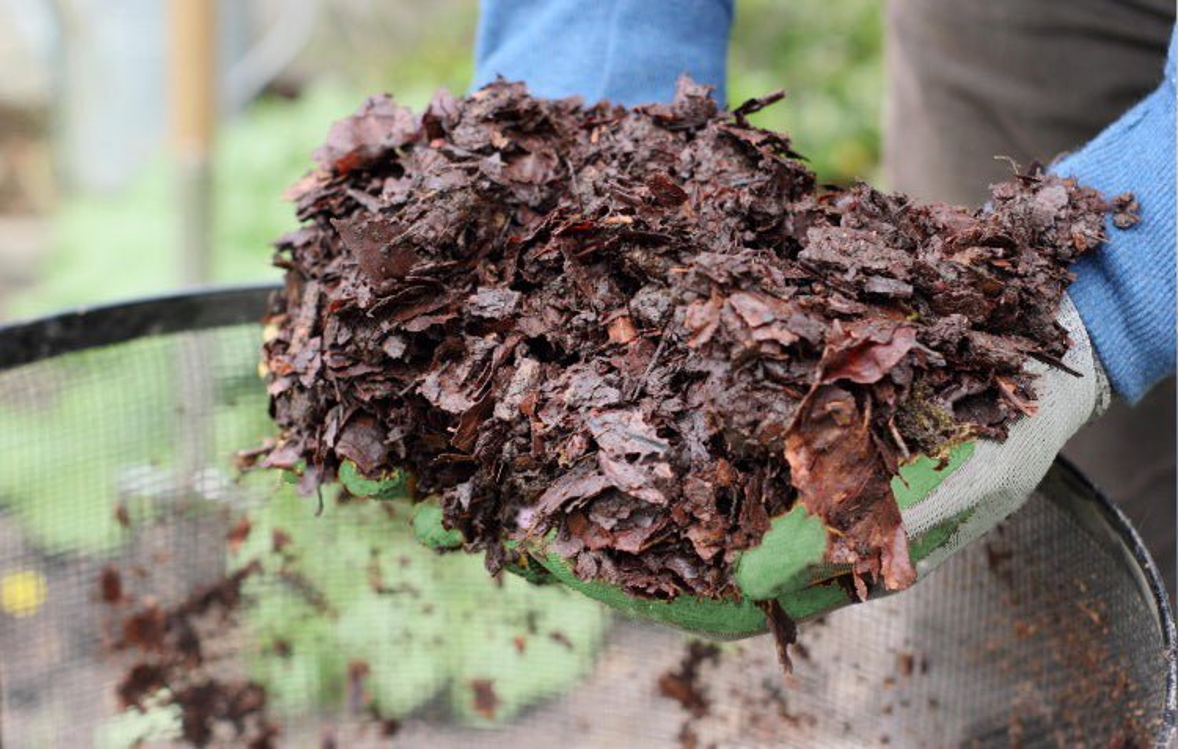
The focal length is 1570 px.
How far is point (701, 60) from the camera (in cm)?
63.8
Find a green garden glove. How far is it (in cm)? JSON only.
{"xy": [800, 536], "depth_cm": 43.4}
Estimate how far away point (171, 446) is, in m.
0.591
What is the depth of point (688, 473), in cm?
44.6
